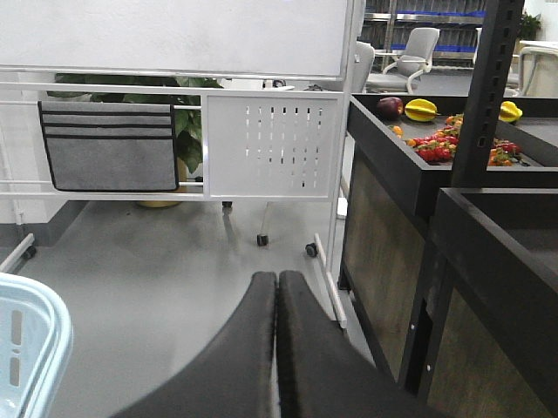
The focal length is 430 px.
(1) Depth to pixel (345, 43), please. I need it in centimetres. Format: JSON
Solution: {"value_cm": 131.5}
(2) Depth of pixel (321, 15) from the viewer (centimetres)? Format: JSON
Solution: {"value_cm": 129.1}
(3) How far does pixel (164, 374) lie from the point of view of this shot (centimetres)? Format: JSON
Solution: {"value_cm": 130.0}
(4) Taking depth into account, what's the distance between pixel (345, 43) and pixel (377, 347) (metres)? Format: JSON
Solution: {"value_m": 0.913}
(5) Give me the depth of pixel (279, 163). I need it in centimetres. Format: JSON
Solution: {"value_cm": 147.2}
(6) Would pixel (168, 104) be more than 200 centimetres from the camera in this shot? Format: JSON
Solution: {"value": false}
